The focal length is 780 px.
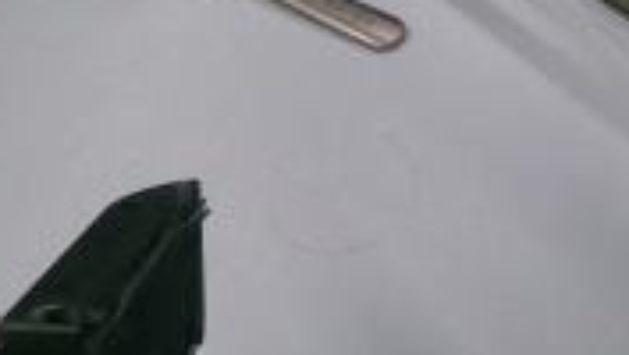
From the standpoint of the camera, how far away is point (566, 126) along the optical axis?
19.4 centimetres

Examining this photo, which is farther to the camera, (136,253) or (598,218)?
(598,218)

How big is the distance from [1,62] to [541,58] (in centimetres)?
17.0

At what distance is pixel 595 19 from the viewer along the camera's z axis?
214 mm

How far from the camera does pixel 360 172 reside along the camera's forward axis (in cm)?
19.9

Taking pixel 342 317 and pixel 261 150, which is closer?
pixel 342 317

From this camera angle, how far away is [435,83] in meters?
0.21

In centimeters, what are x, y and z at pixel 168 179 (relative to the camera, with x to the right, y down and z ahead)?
(-3.9, 0.0, 21.2)

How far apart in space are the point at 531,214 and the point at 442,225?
0.02 m

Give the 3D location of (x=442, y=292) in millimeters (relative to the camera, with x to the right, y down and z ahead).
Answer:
(29, 26, 174)

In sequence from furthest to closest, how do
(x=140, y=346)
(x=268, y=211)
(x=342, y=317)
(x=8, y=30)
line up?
(x=8, y=30) → (x=268, y=211) → (x=342, y=317) → (x=140, y=346)

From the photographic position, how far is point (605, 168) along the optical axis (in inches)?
7.24

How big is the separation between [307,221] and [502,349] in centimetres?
5.8

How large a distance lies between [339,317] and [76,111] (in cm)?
10.9

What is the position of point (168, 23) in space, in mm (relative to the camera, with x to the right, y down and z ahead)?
(-46, -49, 250)

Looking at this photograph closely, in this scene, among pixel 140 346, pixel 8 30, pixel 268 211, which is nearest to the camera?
pixel 140 346

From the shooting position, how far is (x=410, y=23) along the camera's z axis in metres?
0.23

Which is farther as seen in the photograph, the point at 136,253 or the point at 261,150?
the point at 261,150

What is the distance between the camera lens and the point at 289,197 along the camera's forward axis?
199mm

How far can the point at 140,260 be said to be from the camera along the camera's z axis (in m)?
0.08

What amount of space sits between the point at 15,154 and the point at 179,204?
15.3 centimetres

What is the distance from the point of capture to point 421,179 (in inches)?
7.64

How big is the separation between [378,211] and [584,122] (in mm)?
58
